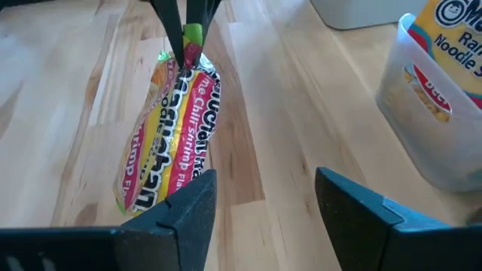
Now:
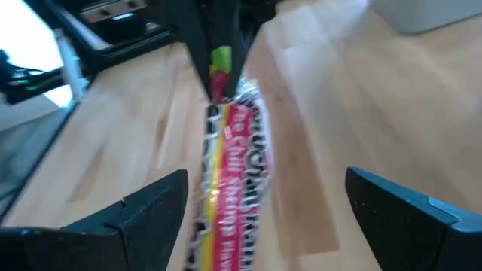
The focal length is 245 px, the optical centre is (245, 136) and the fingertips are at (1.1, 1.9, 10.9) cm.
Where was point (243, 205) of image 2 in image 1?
[195, 149]
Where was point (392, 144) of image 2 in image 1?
[313, 120]
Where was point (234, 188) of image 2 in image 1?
[191, 136]
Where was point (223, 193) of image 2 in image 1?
[183, 138]
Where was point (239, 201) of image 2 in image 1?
[193, 146]
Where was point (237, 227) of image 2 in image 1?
[190, 165]
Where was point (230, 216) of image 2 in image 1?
[186, 155]
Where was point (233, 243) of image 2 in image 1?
[186, 176]
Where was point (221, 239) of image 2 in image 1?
[178, 172]
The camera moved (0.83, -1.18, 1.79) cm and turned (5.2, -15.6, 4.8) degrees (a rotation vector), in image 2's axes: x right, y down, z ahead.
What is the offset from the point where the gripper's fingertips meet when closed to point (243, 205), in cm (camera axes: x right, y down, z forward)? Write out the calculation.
Match in image 1: (195, 149)
Lens distortion: small
Corrected for the turn = (195, 149) rotated by (-5.2, 15.6, -4.8) degrees = (264, 172)
Disparity in y = 172 − 205 = -33 px
Pixels from centre = 172 − 136 = 36 px
Depth = (focal length × move down − pixels from centre × move ahead) / disparity = (245 × (-1.18) − 36 × 1.79) / (-33) = (-289.1 − 64.44) / (-33) = -353.54 / (-33) = 10.7 cm
Right of the camera = (x − centre x) × depth / focal length = (243 − 245) × 10.7 / 245 = -0.1 cm
Down from the camera = (y − centre y) × depth / focal length = (205 − 136) × 10.7 / 245 = 3.0 cm
Offset = (right, down, depth) − fingertips = (-0.1, 3.0, 10.7) − (1.1, 1.9, 10.9) = (-1.2, 1.1, -0.2) cm
Would the fingertips close on that exact spot? maybe
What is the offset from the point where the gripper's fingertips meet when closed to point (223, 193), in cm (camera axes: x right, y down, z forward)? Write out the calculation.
Match in image 1: (183, 138)
Lens distortion: small
Corrected for the turn = (183, 138) rotated by (-5.2, 15.6, -4.8) degrees = (252, 162)
Disparity in y = 162 − 193 = -31 px
Pixels from centre = 162 − 136 = 26 px
Depth = (focal length × move down − pixels from centre × move ahead) / disparity = (245 × (-1.18) − 26 × 1.79) / (-31) = (-289.1 − 46.54) / (-31) = -335.64 / (-31) = 10.8 cm
Right of the camera = (x − centre x) × depth / focal length = (223 − 245) × 10.8 / 245 = -1.0 cm
Down from the camera = (y − centre y) × depth / focal length = (193 − 136) × 10.8 / 245 = 2.5 cm
Offset = (right, down, depth) − fingertips = (-1.0, 2.5, 10.8) − (1.1, 1.9, 10.9) = (-2.1, 0.6, -0.1) cm
Would the fingertips close on that exact spot? maybe
